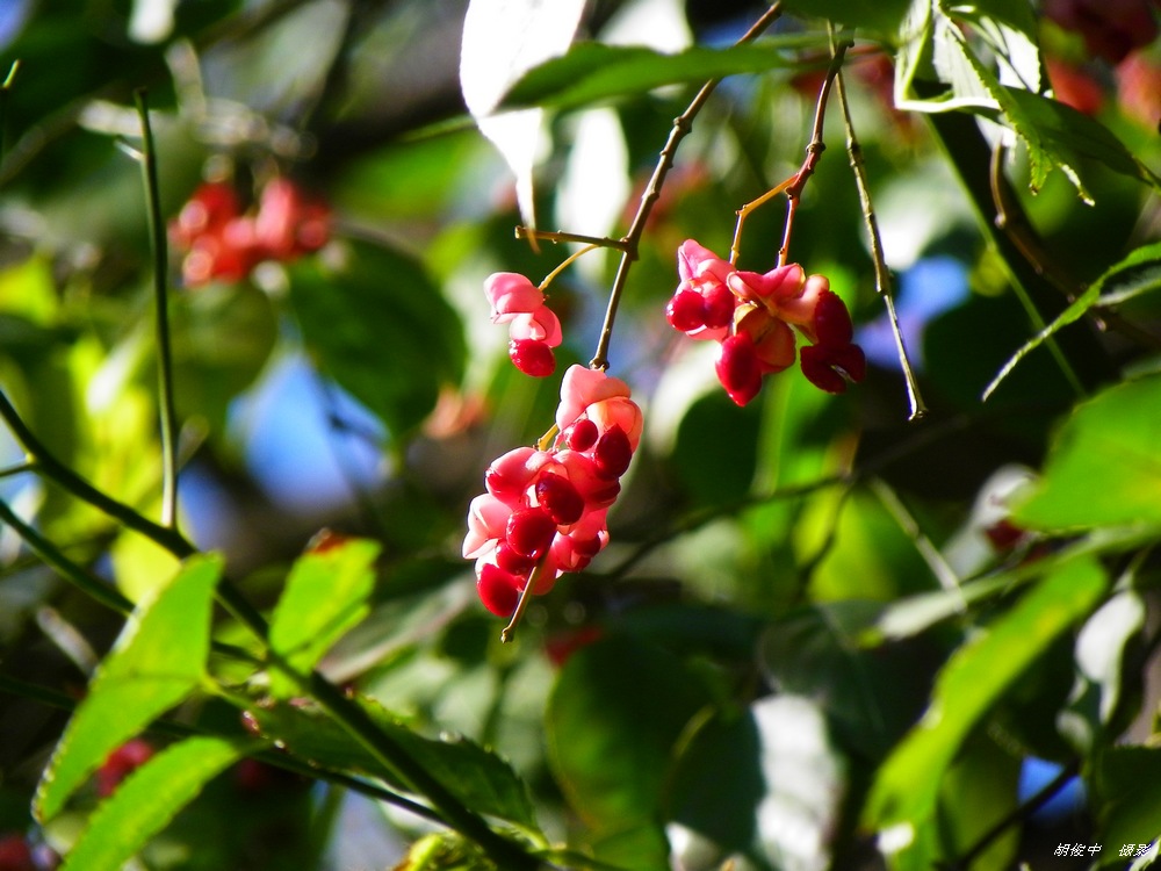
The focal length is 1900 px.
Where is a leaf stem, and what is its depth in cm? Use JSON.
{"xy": [161, 322], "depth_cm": 21.5}
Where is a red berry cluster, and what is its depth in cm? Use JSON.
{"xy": [554, 494], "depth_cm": 18.0}
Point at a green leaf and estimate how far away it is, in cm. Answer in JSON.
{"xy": [646, 69], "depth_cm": 15.9}
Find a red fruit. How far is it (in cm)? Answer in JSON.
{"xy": [738, 368], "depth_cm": 18.0}
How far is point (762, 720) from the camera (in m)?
0.23
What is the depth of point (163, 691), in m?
0.17
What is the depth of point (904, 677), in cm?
23.2
